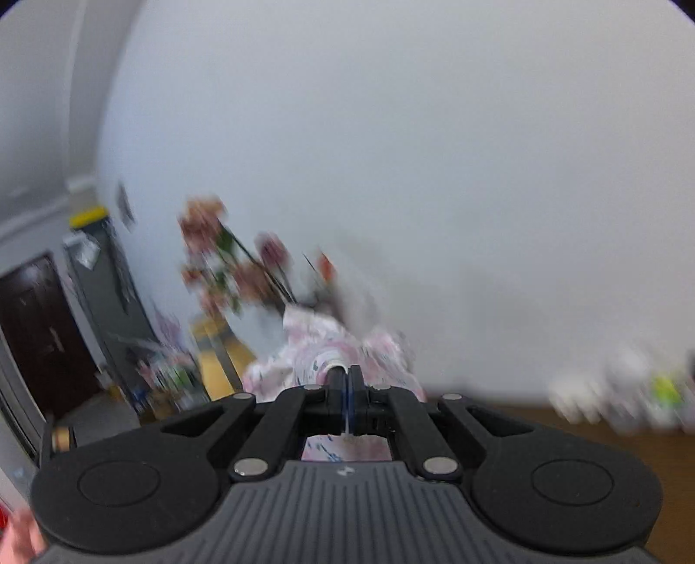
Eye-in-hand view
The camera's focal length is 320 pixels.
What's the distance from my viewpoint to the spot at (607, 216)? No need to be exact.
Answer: approximately 13 inches
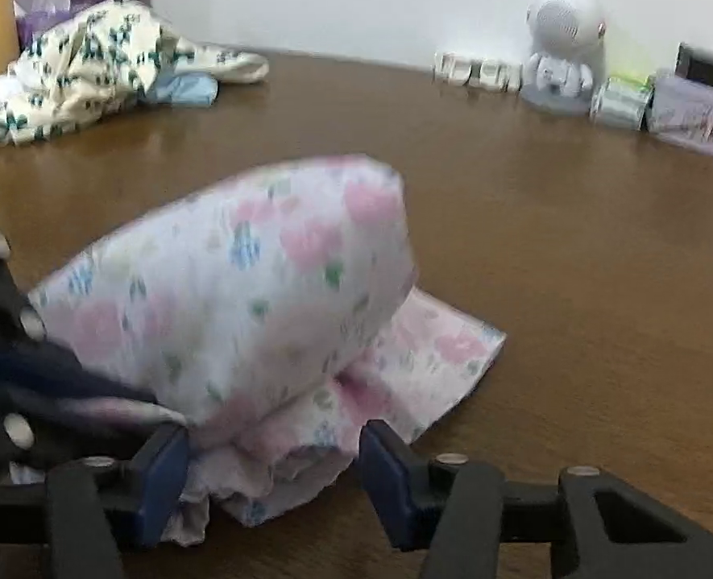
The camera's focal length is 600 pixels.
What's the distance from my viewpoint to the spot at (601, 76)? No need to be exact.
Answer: approximately 24 inches
